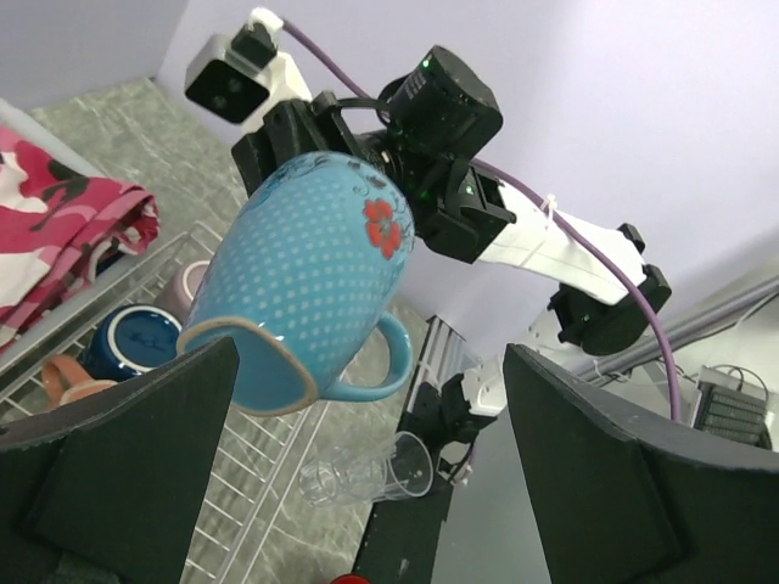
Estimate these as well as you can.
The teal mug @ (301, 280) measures 8.0 cm across.
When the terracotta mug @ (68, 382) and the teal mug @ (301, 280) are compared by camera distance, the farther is the terracotta mug.
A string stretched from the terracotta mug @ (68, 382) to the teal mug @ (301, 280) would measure 33.0 cm.
